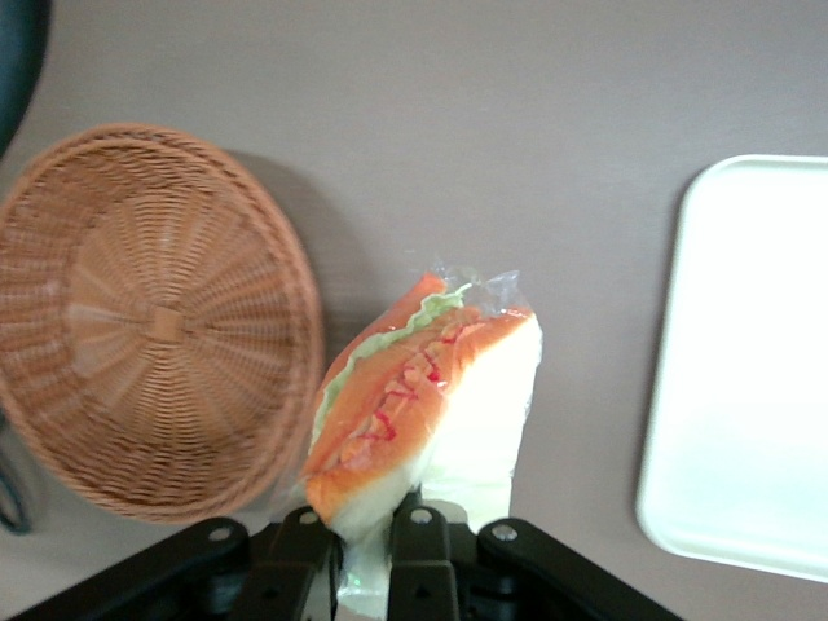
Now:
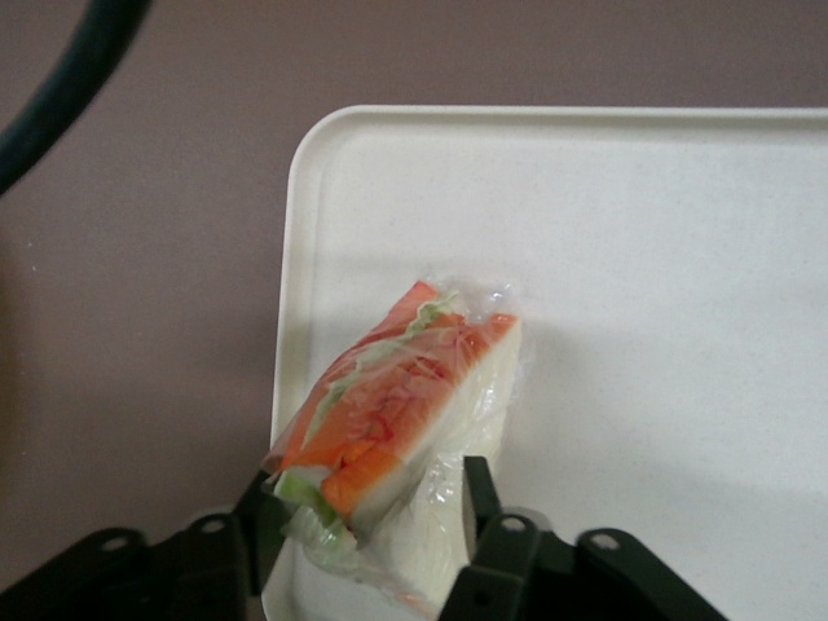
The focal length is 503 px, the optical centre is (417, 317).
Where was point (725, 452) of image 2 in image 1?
out of view
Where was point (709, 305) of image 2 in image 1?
out of view
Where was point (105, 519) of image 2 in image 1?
hidden
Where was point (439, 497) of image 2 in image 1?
out of view
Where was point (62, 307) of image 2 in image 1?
hidden
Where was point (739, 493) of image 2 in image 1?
out of view
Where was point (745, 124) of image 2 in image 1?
out of view
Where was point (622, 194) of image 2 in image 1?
out of view
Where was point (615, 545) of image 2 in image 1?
on the gripper
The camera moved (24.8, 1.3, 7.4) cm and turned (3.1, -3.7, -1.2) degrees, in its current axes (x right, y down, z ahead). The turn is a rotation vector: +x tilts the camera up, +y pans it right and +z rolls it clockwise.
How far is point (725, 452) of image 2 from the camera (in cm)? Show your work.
Same point in image 1: out of view, so can't triangulate
Estimated depth ≈ 19.8 cm
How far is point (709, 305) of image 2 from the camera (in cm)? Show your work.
Same point in image 1: out of view, so can't triangulate
Estimated depth ≈ 19.6 cm
